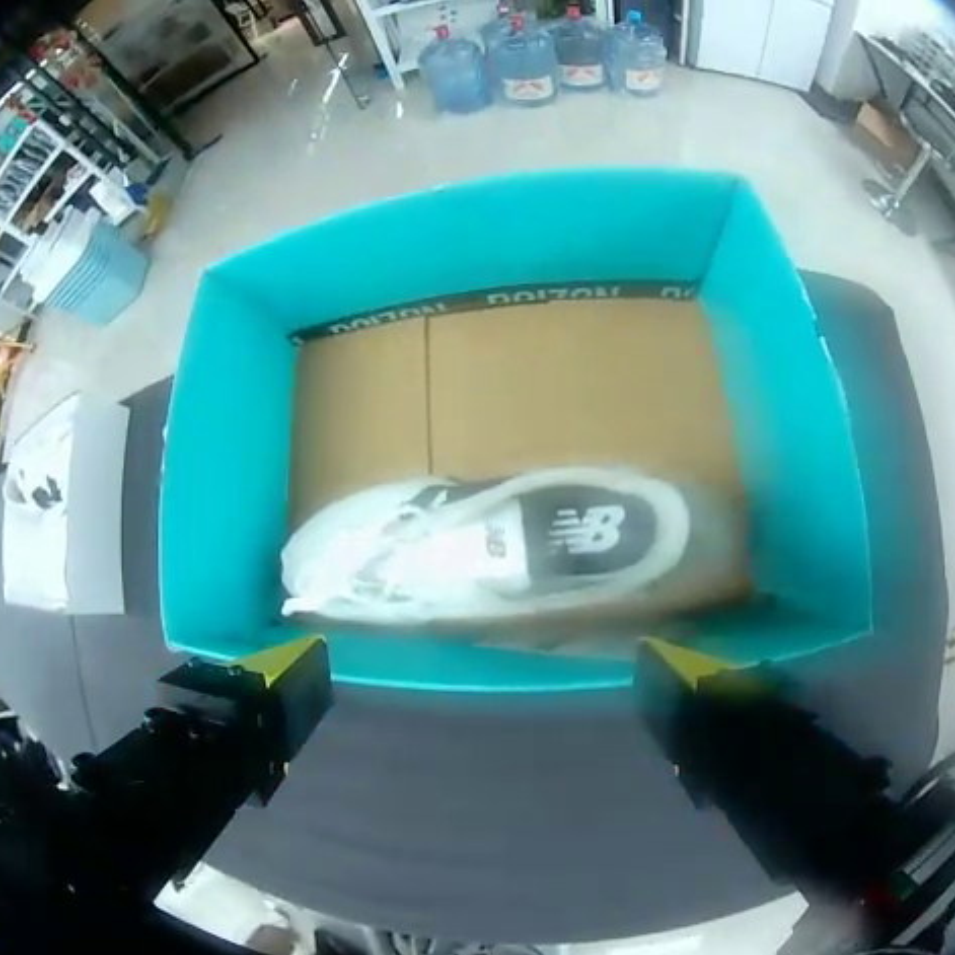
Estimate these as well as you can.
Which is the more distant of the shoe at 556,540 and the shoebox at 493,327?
shoebox
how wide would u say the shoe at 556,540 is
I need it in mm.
78
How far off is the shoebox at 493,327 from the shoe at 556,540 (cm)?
21.2
